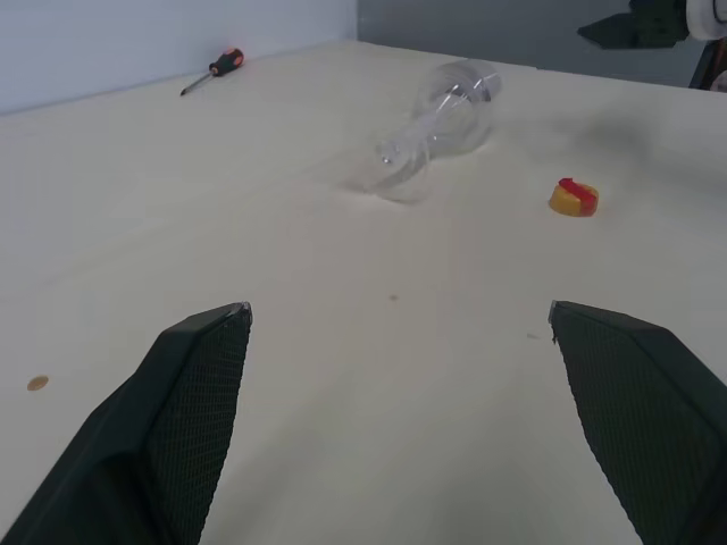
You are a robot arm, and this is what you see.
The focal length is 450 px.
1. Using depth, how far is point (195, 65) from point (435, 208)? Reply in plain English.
Measured in 3D, the distance from point (195, 65) to point (435, 208) is 52.4 centimetres.
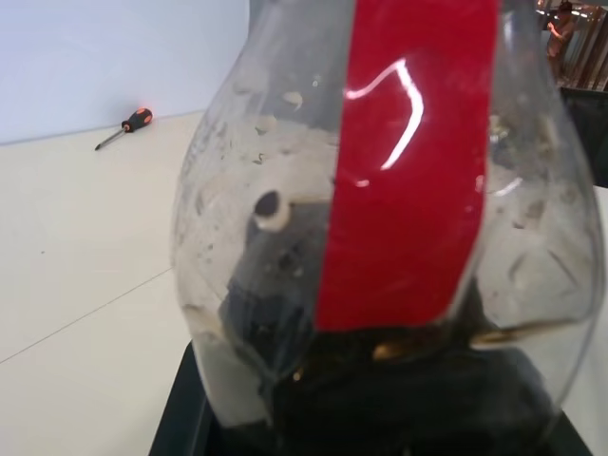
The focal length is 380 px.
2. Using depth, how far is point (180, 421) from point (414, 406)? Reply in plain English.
Measured in 3D, the distance from point (180, 421) to point (414, 406) is 3.7 centimetres.
